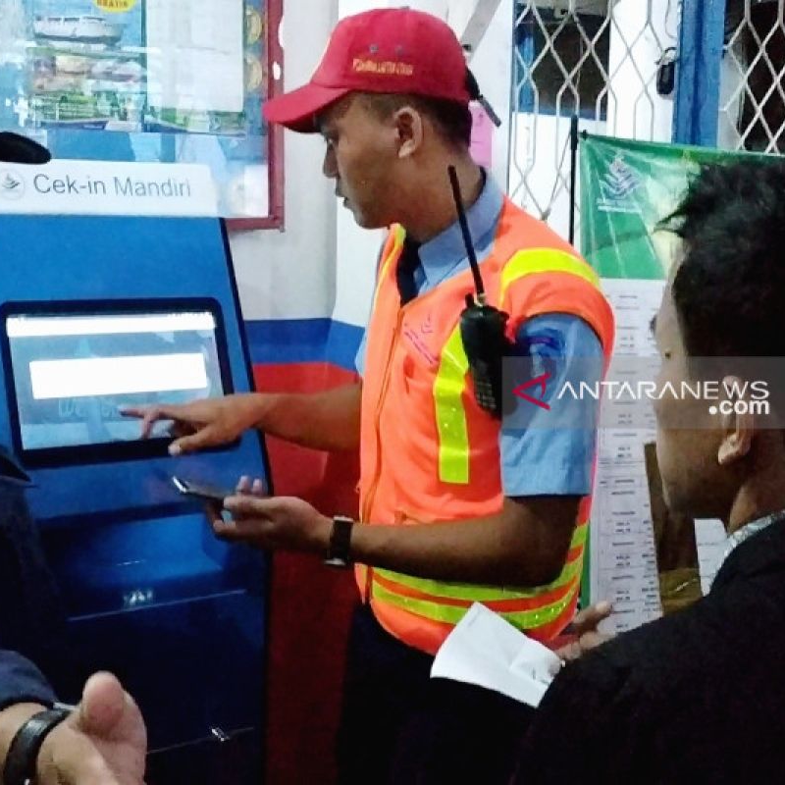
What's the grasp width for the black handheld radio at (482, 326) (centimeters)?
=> I'd put it at 5.2 cm.
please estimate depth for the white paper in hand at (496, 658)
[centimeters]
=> Around 161.5 cm.
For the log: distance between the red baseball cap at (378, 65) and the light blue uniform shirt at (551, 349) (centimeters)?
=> It comes to 41.9 cm.
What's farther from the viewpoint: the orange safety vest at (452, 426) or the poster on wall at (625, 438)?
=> The poster on wall sits farther back.
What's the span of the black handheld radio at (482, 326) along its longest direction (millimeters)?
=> close to 292 mm
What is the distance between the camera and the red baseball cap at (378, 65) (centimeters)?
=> It's about 182.5 cm away.
